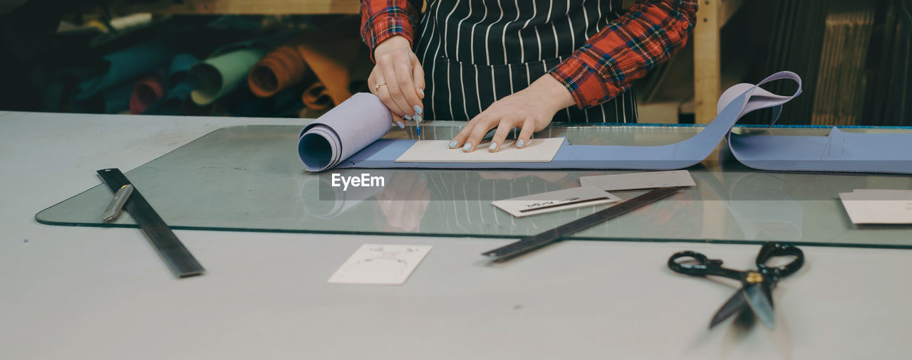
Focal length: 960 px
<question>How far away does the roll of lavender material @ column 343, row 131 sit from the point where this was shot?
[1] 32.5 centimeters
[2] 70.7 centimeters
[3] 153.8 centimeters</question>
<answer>[3]</answer>
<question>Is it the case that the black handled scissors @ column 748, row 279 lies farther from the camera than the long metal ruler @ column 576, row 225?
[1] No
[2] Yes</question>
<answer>[1]</answer>
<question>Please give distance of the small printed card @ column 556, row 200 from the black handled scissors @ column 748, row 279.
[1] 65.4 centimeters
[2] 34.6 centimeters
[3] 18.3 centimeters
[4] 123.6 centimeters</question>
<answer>[2]</answer>
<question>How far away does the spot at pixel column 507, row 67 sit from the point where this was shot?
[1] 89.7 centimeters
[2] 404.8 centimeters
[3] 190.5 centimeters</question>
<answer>[3]</answer>
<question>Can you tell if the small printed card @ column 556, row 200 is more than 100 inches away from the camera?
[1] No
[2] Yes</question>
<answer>[1]</answer>
